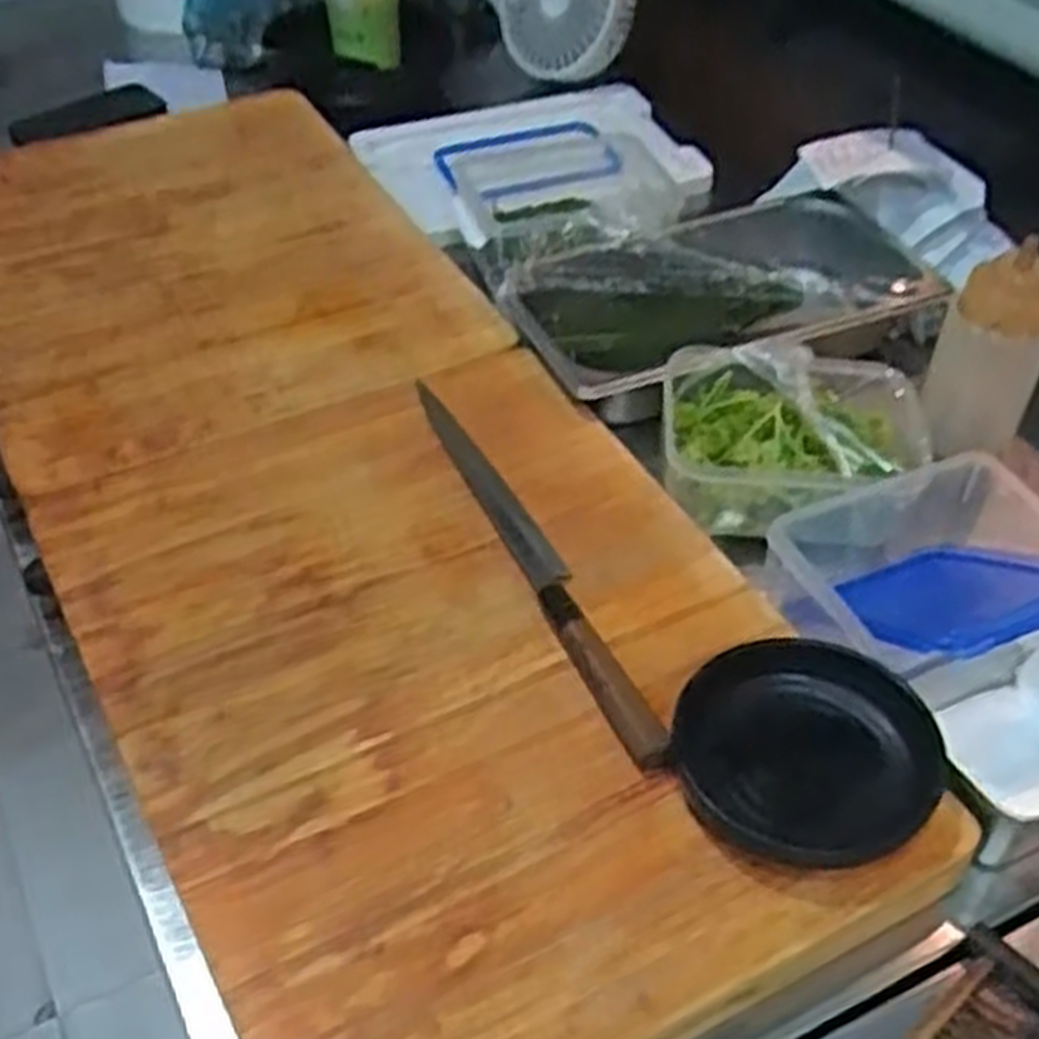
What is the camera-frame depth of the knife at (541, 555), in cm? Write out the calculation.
Edge pixels: (423, 383), (663, 770)
True size across the view: about 28.2 cm
Size in the image = sqrt((663 - 423)^2 + (770 - 383)^2) = 455 px
Focal length: about 1170 px
Distance = focal length * true size / size in the image = 1170 * 28.2 / 455 = 72.5 cm
